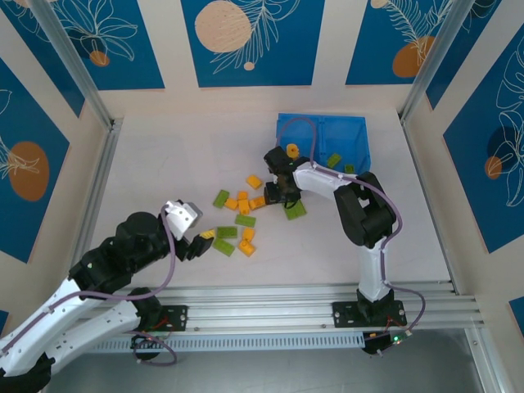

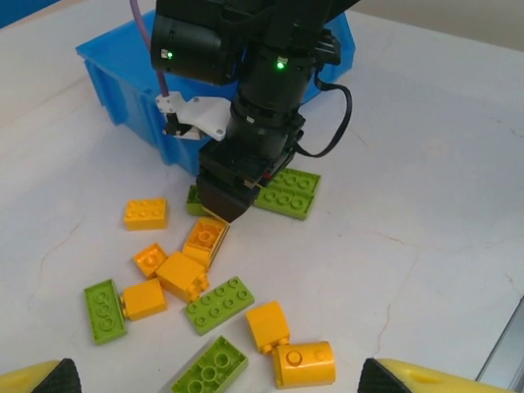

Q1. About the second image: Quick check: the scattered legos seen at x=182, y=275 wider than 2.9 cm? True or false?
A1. true

